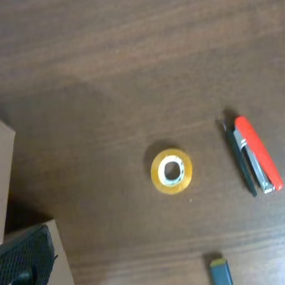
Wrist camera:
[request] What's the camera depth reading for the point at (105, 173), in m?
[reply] 0.383 meters
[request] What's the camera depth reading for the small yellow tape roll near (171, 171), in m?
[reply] 0.362 meters
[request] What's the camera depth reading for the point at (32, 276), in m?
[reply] 0.089 meters
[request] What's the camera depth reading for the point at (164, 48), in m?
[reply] 0.364 meters
